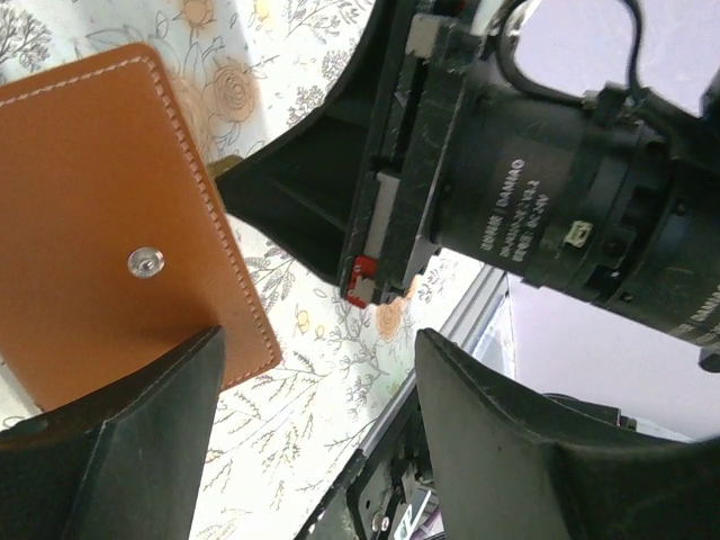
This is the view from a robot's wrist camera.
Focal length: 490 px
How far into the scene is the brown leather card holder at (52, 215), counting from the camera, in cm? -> Roughly 12.1 cm.
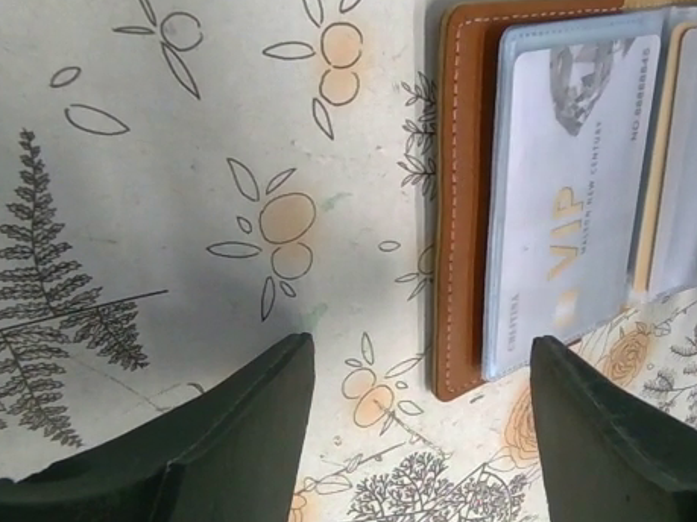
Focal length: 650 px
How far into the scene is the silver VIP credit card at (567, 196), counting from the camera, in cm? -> Roughly 16.6 cm.
